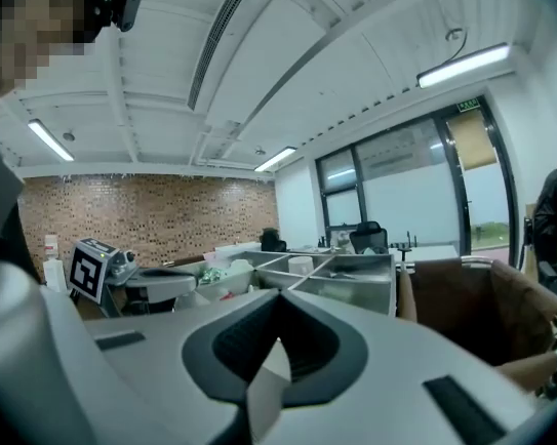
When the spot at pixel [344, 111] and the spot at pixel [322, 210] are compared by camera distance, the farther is the spot at pixel [322, 210].
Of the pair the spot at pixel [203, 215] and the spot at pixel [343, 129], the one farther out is the spot at pixel [203, 215].
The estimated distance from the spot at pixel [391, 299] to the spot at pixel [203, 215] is 3.61 meters.
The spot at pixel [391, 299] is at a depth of 0.22 meters.
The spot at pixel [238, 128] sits 2.21 meters from the camera.
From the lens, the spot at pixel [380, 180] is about 2.41 meters away.
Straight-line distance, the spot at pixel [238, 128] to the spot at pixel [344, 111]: 1.79 meters.
